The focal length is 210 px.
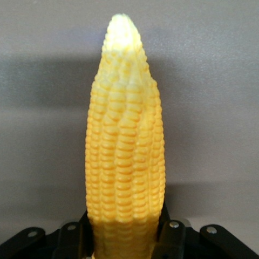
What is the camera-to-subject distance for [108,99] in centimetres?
10.6

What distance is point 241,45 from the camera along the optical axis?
0.393ft

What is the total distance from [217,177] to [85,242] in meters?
0.09

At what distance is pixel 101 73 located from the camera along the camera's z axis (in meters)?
0.11

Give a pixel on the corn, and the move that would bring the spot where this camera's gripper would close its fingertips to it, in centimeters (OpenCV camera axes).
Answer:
(125,146), offset (-0.1, -5.2, -5.7)

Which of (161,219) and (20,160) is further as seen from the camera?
(20,160)

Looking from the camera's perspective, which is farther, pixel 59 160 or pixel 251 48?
pixel 59 160

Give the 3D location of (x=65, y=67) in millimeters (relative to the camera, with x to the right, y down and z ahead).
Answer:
(-39, -38, 130)

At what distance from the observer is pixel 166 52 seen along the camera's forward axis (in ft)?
0.41

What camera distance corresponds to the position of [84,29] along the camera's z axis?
0.12 metres

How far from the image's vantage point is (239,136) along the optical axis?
5.28 inches

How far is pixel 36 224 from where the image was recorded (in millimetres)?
163

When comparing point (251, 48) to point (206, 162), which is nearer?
point (251, 48)

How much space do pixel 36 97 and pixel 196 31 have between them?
106mm

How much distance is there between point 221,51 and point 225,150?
6.4 centimetres

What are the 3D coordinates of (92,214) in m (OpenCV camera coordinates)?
(-0.021, 0.049, 0.120)

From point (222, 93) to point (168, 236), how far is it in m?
0.09

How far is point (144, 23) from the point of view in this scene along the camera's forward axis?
0.12m
